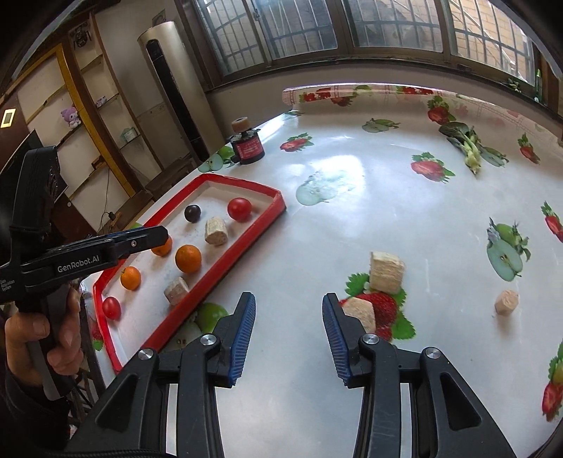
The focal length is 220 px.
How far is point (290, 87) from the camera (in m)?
1.269
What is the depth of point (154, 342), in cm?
17.7
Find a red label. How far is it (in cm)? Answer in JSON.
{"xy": [249, 148], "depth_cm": 39.2}
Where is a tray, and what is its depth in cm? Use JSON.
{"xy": [149, 322], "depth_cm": 22.0}
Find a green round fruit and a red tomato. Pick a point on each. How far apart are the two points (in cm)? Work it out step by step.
Green round fruit: pixel (210, 312), depth ≈ 21.4 cm
Red tomato: pixel (239, 209), depth ≈ 27.7 cm
Offset in the image plane ≈ 12.0 cm
Depth offset = 27.7 − 21.4 = 6.3 cm
Straight-line distance = √(offset in the image plane² + depth offset²) = √(12.0² + 6.3²) = 13.6 cm
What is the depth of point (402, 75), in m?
0.798
